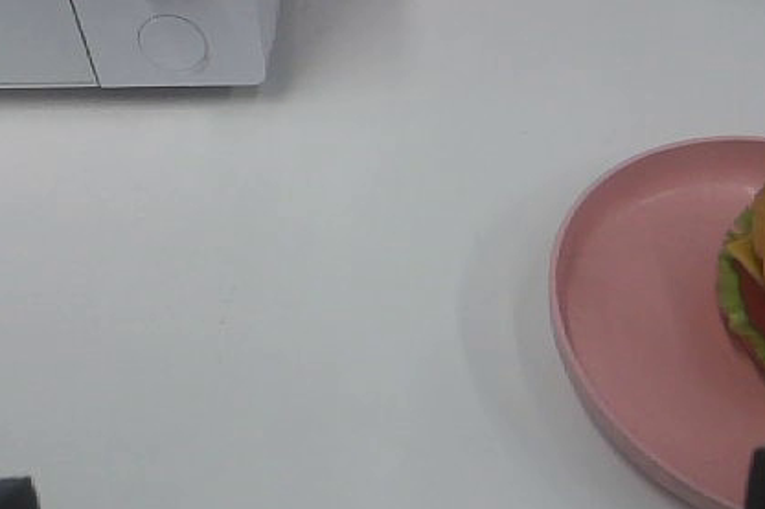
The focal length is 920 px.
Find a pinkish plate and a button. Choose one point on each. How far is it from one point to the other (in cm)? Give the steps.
Pinkish plate: pixel (664, 383), depth ≈ 40.1 cm
Button: pixel (173, 43), depth ≈ 48.2 cm
Difference in the image plane ≈ 28.6 cm
Depth difference = 48.2 − 40.1 = 8.1 cm
Distance = √(difference in the image plane² + depth difference²) = √(28.6² + 8.1²) = 29.7 cm
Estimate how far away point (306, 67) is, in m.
0.542
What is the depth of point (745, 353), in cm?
41.0
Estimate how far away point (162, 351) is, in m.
0.418
